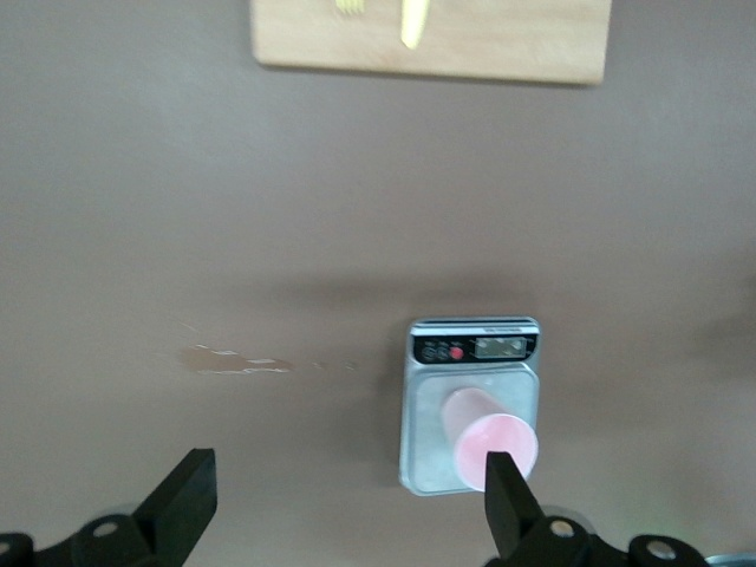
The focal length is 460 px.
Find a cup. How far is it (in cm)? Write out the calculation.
Location: (478, 425)
Edge pixels: (451, 445), (527, 423)
Apparent size = √((527 - 451)² + (445 - 423)²) = 79 px
Physical size ≈ 7.1 cm
Depth = focal length × physical size / apparent size = 460 × 7.1 / 79 = 41.3 cm
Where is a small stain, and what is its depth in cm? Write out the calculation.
Location: (201, 359)
Edge pixels: (181, 359), (277, 359)
Apparent size = 277 - 181 = 96 px
Physical size ≈ 9.5 cm
Depth = focal length × physical size / apparent size = 460 × 9.5 / 96 = 45.5 cm
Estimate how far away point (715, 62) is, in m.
0.472
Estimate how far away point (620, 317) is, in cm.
52.8
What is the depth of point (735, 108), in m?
0.488
